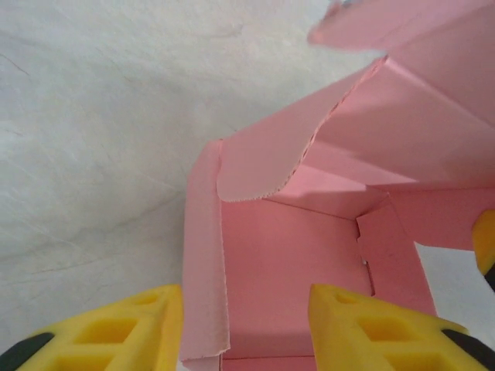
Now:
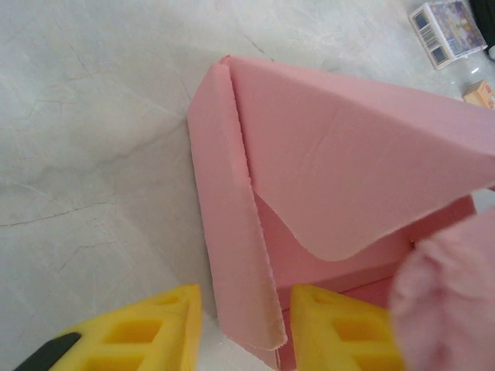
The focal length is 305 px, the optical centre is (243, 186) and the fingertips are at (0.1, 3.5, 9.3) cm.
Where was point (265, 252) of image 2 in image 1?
[224, 274]
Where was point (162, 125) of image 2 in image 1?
[163, 196]
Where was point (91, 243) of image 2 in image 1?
[109, 282]
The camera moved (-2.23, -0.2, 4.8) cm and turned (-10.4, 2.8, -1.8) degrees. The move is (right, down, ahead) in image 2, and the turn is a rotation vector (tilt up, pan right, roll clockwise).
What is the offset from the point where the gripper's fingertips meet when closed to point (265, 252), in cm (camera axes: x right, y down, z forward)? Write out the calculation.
In image 1: (224, 274)
Lens distortion: small
Corrected for the turn = (224, 274) rotated by (10.4, -2.8, 1.8) degrees = (208, 216)
Shift in x = 208 − 265 = -57 px
Pixels from centre = 208 − 243 = -35 px
Depth = (focal length × move right − pixels from centre × move ahead) / shift = (305 × (-2.23) − (-35) × 4.8) / (-57) = (-680.15 − (-168)) / (-57) = -512.15 / (-57) = 9.0 cm
Right of the camera = (x − centre x) × depth / focal length = (265 − 243) × 9.0 / 305 = 0.6 cm
Down from the camera = (y − centre y) × depth / focal length = (252 − 186) × 9.0 / 305 = 1.9 cm
Offset = (right, down, depth) − fingertips = (0.6, 1.9, 9.0) − (0.1, 3.5, 9.3) = (0.5, -1.6, -0.3) cm
Between the fingers? maybe
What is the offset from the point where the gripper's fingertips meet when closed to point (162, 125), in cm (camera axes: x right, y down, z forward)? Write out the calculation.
In image 1: (163, 196)
Lens distortion: small
Corrected for the turn = (163, 196) rotated by (10.4, -2.8, 1.8) degrees = (146, 137)
Shift in x = 146 − 162 = -16 px
Pixels from centre = 146 − 243 = -97 px
Depth = (focal length × move right − pixels from centre × move ahead) / shift = (305 × (-2.23) − (-97) × 4.8) / (-16) = (-680.15 − (-465.6)) / (-16) = -214.55 / (-16) = 13.4 cm
Right of the camera = (x − centre x) × depth / focal length = (162 − 243) × 13.4 / 305 = -3.6 cm
Down from the camera = (y − centre y) × depth / focal length = (125 − 186) × 13.4 / 305 = -2.7 cm
Offset = (right, down, depth) − fingertips = (-3.6, -2.7, 13.4) − (0.1, 3.5, 9.3) = (-3.7, -6.2, 4.1) cm
Between the fingers? no
